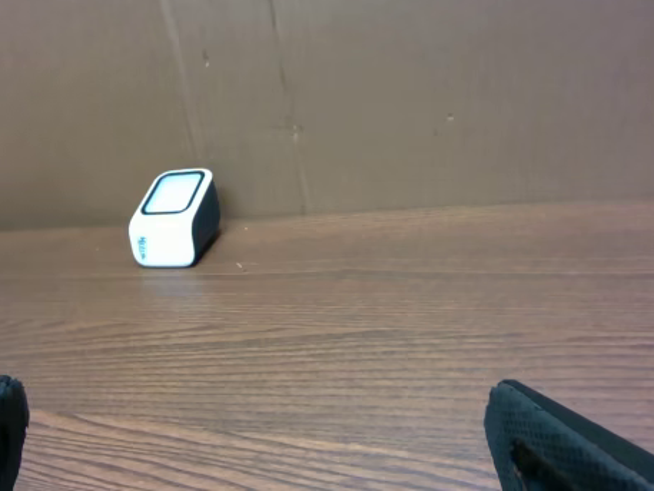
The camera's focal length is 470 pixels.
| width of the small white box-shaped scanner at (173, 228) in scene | 11.3 cm |
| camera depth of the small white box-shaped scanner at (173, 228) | 56.2 cm |
